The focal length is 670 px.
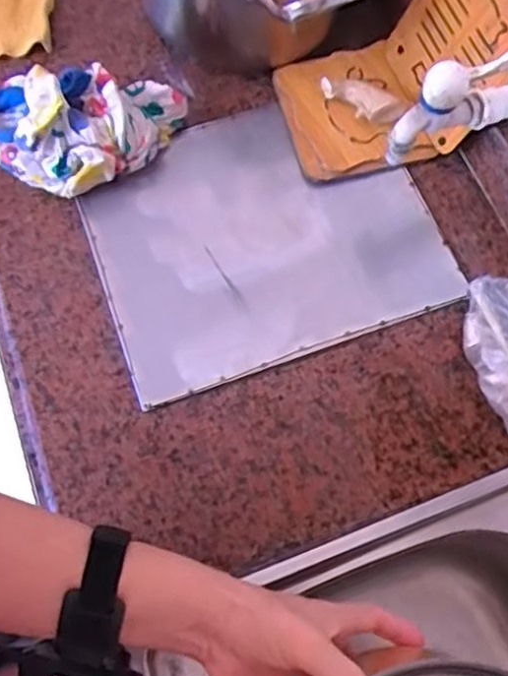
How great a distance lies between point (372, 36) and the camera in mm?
695

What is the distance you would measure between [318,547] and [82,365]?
24.9cm

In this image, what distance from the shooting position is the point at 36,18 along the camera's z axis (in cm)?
72.3

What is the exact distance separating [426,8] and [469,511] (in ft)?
1.456

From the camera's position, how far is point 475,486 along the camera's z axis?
55.0cm

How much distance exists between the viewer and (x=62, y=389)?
57.1cm

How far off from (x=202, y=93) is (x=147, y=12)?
0.114 meters

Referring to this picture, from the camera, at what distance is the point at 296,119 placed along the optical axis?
634mm

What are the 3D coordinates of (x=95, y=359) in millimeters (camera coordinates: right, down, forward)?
(-138, 19, 580)

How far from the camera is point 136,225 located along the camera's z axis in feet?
2.116

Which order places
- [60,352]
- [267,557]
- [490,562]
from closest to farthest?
[267,557] < [60,352] < [490,562]

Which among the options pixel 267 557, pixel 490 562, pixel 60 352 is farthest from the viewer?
pixel 490 562

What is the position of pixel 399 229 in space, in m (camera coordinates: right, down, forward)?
(0.136, -0.102, 0.627)

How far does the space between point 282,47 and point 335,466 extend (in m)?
0.400

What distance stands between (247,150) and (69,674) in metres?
0.470

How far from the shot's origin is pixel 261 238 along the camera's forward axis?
628 millimetres

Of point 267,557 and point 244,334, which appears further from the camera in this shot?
point 244,334

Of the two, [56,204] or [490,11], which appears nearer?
[490,11]

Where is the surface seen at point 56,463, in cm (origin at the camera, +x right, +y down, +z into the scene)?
(-16.2, 10.3, 54.8)

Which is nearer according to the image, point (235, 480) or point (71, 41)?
point (235, 480)

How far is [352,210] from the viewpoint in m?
0.635

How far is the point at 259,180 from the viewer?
64.7 cm

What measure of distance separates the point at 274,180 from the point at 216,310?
0.476 ft
